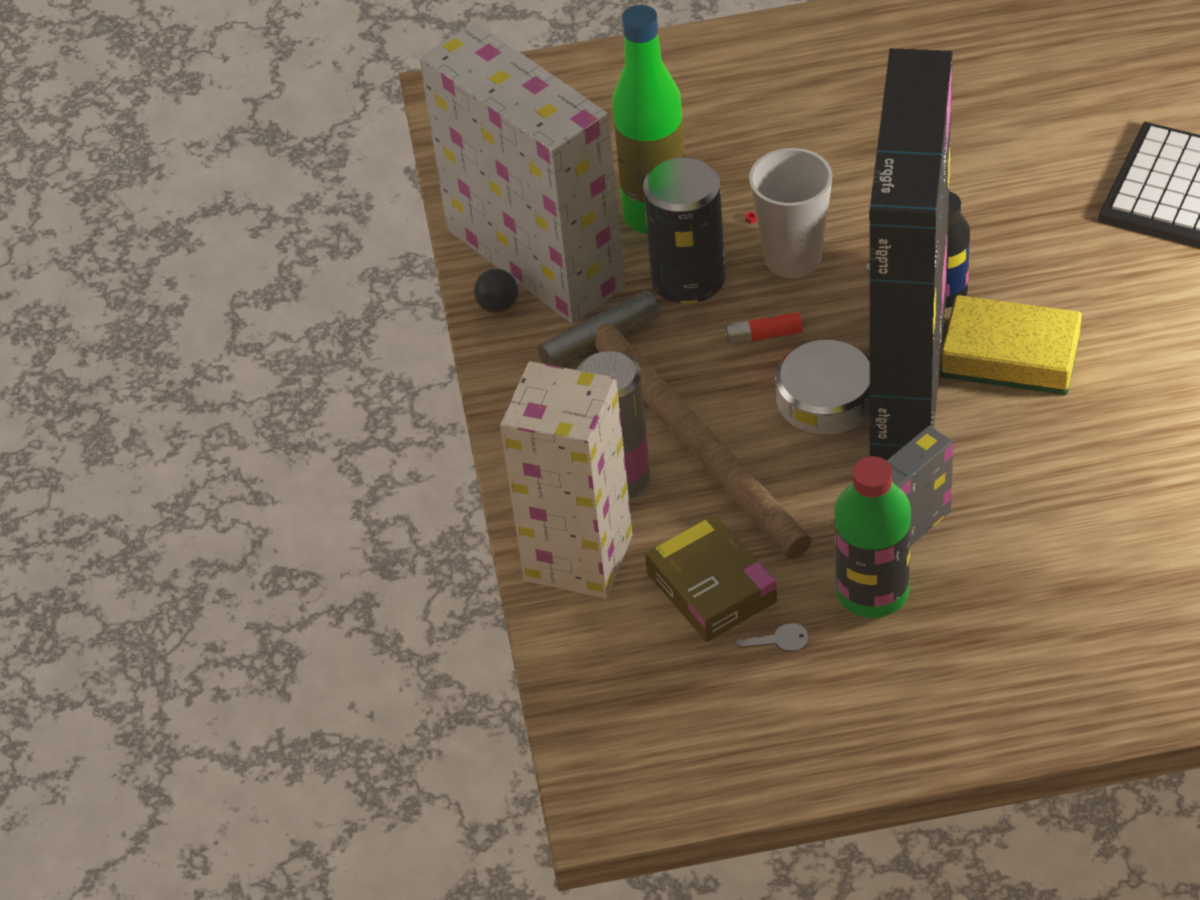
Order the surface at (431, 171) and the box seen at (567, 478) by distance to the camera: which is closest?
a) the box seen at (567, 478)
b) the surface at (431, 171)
a
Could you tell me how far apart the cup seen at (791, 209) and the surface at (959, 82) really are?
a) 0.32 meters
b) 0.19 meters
a
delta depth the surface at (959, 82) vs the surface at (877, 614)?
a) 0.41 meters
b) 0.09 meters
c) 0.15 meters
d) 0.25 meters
a
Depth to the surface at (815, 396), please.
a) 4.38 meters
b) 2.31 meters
b
